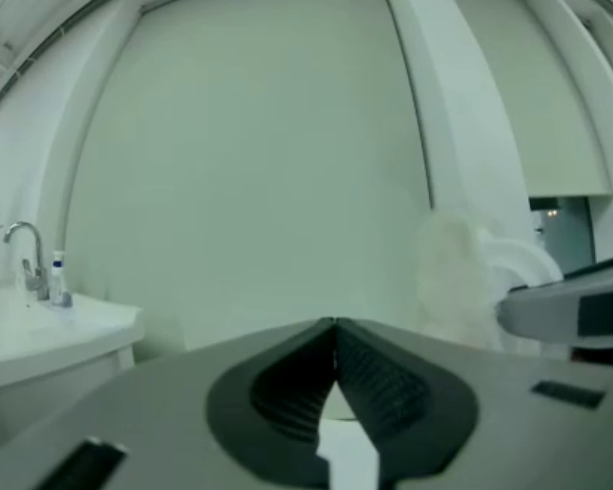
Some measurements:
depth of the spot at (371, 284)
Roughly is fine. It's roughly 60 cm from the lens.
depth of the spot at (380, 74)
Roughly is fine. It's roughly 64 cm from the lens.
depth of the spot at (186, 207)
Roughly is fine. It's roughly 67 cm from the lens.
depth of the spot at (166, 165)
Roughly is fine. It's roughly 69 cm from the lens.
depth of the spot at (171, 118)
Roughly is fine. It's roughly 71 cm from the lens.
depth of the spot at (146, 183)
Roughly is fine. It's roughly 70 cm from the lens.
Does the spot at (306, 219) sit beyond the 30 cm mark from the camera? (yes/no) Yes
